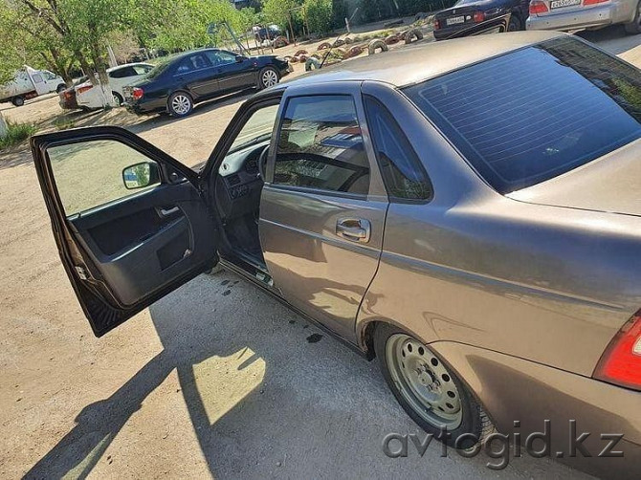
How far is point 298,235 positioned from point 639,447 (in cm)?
168

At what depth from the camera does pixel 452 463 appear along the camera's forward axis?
213cm

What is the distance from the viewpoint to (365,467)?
2.22 metres

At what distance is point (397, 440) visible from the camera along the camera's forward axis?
7.63 ft

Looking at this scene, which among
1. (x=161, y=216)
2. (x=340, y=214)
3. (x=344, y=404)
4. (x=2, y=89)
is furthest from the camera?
(x=2, y=89)

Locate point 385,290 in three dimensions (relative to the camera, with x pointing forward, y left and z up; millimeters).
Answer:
(1994, -275, -214)

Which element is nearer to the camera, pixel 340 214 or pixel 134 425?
pixel 340 214

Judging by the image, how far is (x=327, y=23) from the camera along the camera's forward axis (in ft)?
95.4

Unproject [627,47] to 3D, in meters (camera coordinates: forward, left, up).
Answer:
(8.28, -5.42, 3.41)

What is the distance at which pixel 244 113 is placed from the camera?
3070mm

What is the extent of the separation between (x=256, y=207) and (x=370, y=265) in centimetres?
202

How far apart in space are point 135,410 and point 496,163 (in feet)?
8.58

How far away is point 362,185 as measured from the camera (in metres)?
2.11

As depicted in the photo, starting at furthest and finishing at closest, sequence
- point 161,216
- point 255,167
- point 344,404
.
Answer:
point 255,167 → point 161,216 → point 344,404

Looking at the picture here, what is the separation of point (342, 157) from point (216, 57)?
12.6 metres

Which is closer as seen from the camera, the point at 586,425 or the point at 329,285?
the point at 586,425

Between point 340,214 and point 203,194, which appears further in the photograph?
point 203,194

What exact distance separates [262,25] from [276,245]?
3655 centimetres

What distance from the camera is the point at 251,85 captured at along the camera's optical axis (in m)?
14.1

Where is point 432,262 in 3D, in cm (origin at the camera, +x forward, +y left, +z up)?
(173, -42, -8)

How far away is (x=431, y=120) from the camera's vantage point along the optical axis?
6.15 feet

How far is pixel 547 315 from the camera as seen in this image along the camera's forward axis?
1428 mm

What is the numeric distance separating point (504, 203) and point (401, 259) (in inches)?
18.0
